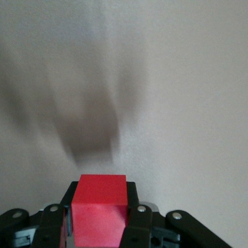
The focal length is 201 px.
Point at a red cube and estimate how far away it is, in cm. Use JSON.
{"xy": [100, 214], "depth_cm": 11.5}
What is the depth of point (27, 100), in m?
0.17
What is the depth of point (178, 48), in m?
0.17
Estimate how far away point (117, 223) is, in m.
0.12
